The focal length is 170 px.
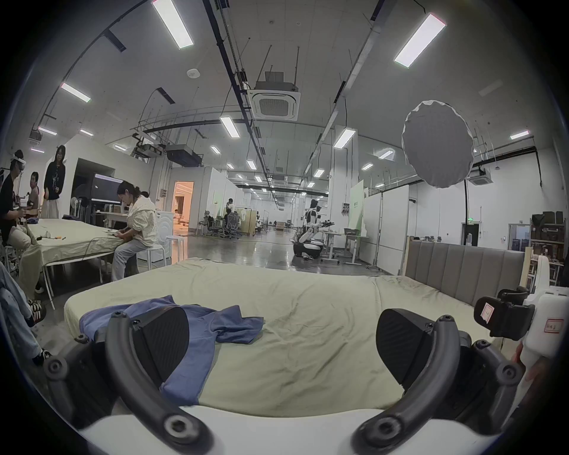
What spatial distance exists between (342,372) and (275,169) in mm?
9384

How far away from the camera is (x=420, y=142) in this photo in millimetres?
1141

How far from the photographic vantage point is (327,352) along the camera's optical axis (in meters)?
0.40

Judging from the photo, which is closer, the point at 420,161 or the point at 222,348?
the point at 222,348

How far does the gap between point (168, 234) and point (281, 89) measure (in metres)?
3.41

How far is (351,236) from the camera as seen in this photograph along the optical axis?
13.159ft

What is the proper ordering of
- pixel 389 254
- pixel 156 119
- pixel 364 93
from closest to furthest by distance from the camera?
pixel 389 254 → pixel 364 93 → pixel 156 119

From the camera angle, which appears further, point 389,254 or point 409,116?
point 389,254

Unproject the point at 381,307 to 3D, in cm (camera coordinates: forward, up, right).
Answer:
(70.7, -40.3, 49.7)

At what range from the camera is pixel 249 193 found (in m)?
8.41

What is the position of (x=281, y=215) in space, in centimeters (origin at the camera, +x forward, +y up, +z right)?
(849.6, 64.5, -15.7)

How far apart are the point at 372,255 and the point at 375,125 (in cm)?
543.3

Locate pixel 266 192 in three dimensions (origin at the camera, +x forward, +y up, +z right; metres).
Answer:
(8.477, 1.841, -0.903)

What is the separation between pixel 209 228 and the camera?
6.46m

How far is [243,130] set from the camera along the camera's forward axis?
22.849 feet

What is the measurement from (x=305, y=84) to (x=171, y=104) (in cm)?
532.0

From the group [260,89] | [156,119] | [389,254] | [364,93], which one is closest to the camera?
[260,89]

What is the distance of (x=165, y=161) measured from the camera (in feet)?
20.50

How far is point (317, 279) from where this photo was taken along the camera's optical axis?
3.774 feet

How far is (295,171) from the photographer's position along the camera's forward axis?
8.97 metres

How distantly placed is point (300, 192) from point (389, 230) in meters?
5.64

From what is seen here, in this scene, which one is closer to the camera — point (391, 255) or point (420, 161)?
point (420, 161)

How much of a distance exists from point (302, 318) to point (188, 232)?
7577 mm
